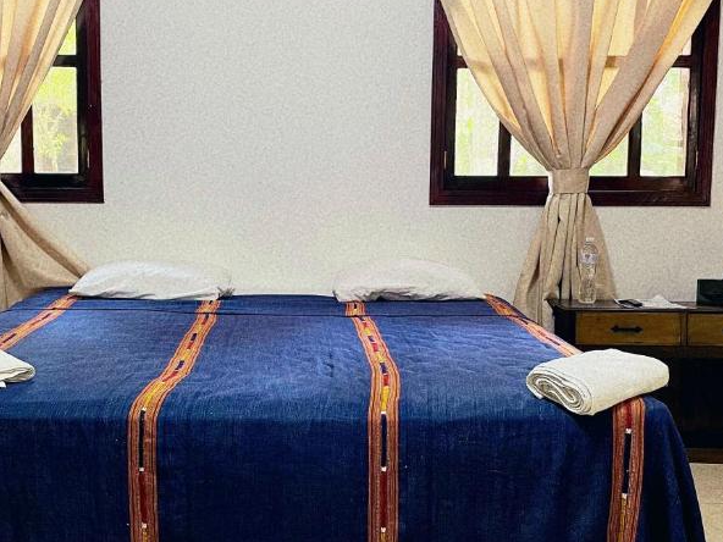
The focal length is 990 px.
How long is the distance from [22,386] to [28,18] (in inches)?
86.6

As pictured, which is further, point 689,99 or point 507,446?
point 689,99

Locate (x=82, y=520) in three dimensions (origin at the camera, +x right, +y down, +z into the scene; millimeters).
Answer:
(-648, 581, 2248)

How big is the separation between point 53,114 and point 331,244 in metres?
1.36

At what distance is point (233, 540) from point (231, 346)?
84cm

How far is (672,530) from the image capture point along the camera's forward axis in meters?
2.27

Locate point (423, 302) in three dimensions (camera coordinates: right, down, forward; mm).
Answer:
(240, 123, 3942)

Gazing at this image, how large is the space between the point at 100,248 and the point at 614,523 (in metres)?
2.71

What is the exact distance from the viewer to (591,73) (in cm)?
424

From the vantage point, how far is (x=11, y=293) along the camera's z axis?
13.9 ft

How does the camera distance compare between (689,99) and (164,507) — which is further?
(689,99)

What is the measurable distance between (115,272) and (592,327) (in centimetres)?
193

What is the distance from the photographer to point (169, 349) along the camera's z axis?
2.91 meters

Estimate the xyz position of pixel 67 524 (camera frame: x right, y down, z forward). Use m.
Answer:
(-0.68, 0.59, 2.25)

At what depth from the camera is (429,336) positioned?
10.4 feet

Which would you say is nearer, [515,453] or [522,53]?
[515,453]

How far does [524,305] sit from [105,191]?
1890 millimetres

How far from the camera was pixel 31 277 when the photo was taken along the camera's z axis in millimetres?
4169

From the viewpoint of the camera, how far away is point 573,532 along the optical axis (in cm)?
231

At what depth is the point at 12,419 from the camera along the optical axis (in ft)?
7.34

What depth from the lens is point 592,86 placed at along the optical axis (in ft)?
13.9
